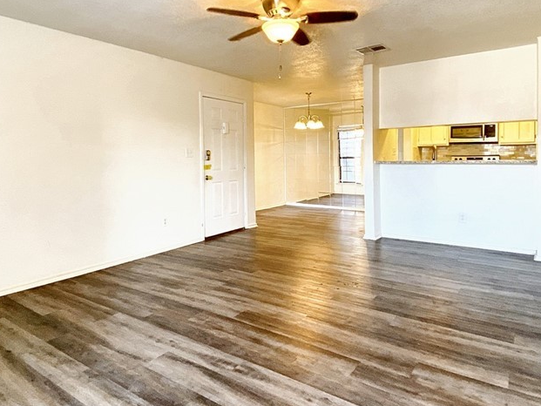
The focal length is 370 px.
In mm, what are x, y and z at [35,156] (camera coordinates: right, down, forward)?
(-2339, -480, 3611)

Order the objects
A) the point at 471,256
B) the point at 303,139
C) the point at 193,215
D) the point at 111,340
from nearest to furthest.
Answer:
the point at 111,340, the point at 471,256, the point at 193,215, the point at 303,139

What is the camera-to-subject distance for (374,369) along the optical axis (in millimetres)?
2264

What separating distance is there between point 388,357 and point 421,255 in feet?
8.39

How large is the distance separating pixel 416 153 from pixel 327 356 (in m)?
6.19

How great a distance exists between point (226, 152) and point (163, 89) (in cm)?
154

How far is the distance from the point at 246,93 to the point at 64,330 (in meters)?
4.63

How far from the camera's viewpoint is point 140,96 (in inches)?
179

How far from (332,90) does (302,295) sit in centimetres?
487

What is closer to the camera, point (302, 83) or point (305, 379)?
point (305, 379)

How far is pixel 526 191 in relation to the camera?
15.1 feet

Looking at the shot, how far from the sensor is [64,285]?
12.3 feet

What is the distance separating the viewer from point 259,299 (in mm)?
3361

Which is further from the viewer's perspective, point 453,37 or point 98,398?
point 453,37

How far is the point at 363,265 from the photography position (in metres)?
4.30

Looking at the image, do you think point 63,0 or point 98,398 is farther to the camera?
point 63,0

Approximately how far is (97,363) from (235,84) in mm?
4730

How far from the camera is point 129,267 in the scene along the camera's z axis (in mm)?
4332

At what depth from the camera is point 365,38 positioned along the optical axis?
157 inches

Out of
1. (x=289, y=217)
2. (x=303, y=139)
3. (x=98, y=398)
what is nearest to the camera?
(x=98, y=398)

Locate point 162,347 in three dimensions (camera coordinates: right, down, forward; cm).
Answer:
(-72, 95, 256)

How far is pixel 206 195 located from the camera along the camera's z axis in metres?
5.67

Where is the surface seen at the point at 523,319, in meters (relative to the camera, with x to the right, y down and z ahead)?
(1.89, 0.85, 2.88)
